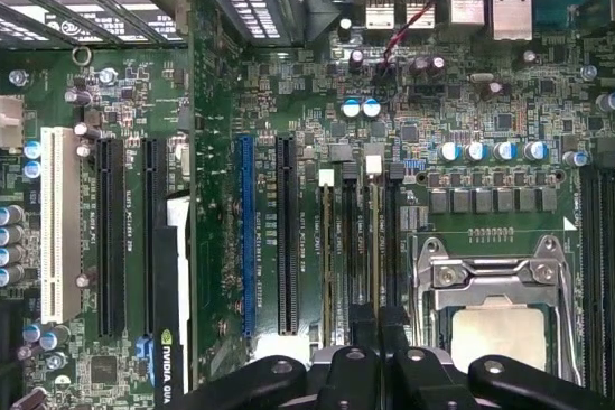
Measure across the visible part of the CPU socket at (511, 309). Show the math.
True span ≈ 7.3 cm
Opposite edges: (415, 311), (572, 309)
Span in the image = √((572 − 415)² + (311 − 309)²) = 157 px
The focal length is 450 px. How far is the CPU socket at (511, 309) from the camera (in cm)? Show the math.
Depth = focal length × true span / span in the image = 450 × 7.3 / 157 = 20.9 cm
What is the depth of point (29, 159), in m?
0.201
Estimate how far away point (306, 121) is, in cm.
21.0
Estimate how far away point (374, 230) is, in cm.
20.7
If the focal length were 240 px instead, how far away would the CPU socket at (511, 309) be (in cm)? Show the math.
Depth = focal length × true span / span in the image = 240 × 7.3 / 157 = 11.2 cm
